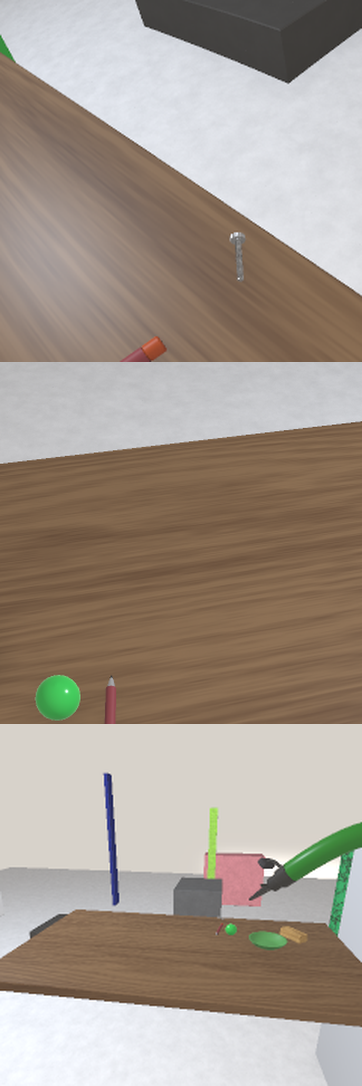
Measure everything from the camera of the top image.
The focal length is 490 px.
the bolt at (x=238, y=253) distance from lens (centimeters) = 29.6
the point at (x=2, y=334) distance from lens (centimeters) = 31.7
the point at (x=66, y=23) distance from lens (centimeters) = 229.0
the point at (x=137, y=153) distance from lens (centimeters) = 39.4
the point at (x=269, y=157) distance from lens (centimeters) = 131.7
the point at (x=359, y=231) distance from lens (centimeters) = 108.2
